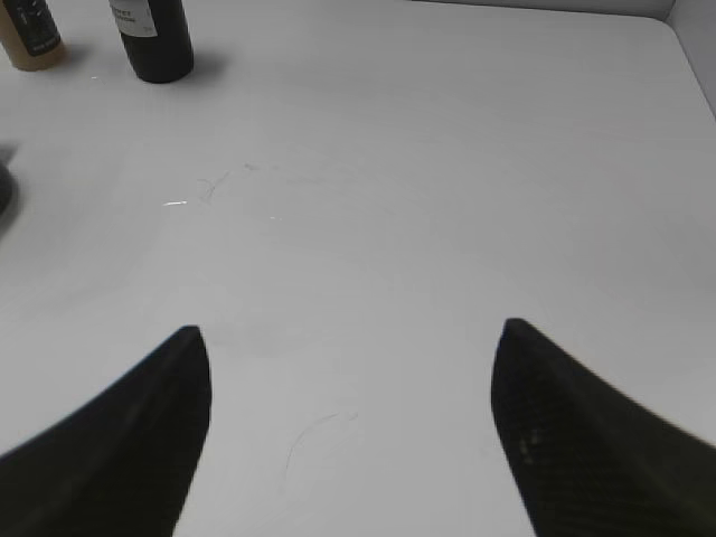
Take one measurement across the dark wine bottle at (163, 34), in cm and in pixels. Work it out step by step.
Real size ≈ 5.6 cm
Endpoints: (125, 44), (186, 29)
Apparent size = sqrt((186 - 125)^2 + (44 - 29)^2) = 63 px
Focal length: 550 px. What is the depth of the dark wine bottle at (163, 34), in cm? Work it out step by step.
Depth = focal length * real size / apparent size = 550 * 5.6 / 63 = 48.9 cm
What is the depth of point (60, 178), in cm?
44.2
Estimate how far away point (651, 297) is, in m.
0.38
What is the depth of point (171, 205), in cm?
42.5
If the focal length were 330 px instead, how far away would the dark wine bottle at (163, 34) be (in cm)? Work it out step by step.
Depth = focal length * real size / apparent size = 330 * 5.6 / 63 = 29.3 cm
